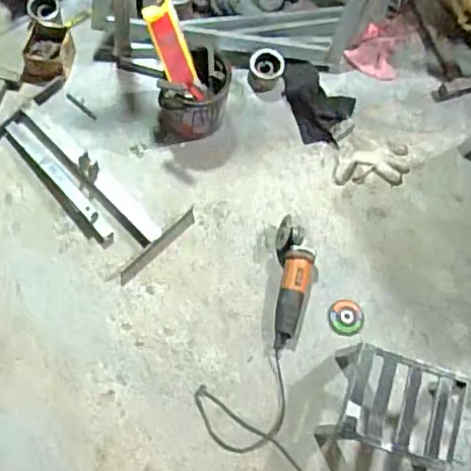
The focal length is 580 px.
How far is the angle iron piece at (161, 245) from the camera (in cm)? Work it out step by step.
Opposite edges: (119, 280), (193, 213)
Physical span: about 25.0 cm
Span in the image = sqrt((193 - 119)^2 + (280 - 213)^2) = 100 px
Distance = focal length * physical span / span in the image = 580 * 25.0 / 100 = 145.0 cm
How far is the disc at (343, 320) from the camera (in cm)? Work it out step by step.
Opposite edges: (327, 318), (364, 318)
Physical span: about 8.9 cm
Span in the image = 364 - 327 = 37 px
Distance = focal length * physical span / span in the image = 580 * 8.9 / 37 = 139.5 cm
